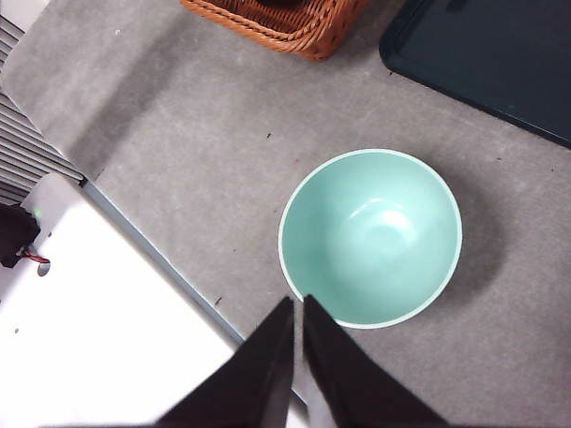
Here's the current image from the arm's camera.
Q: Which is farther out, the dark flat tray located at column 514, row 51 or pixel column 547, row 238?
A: Between the dark flat tray located at column 514, row 51 and pixel column 547, row 238, the one lying at greater depth is the dark flat tray located at column 514, row 51.
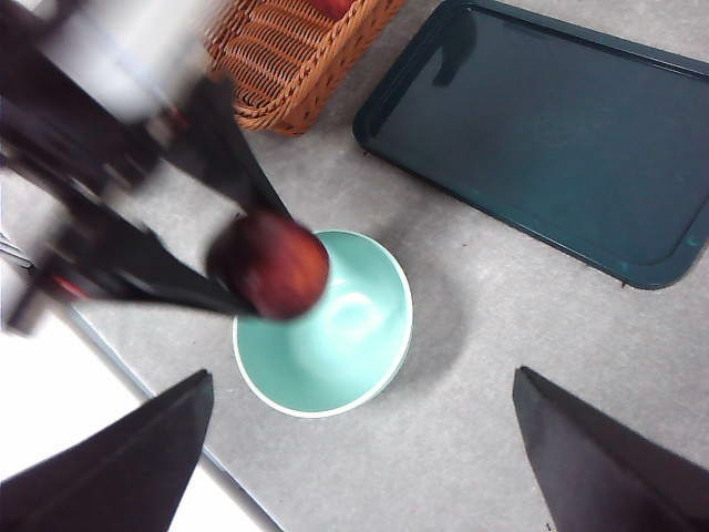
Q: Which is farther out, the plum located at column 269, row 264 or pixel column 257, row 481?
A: Between the plum located at column 269, row 264 and pixel column 257, row 481, the one lying at greater depth is pixel column 257, row 481.
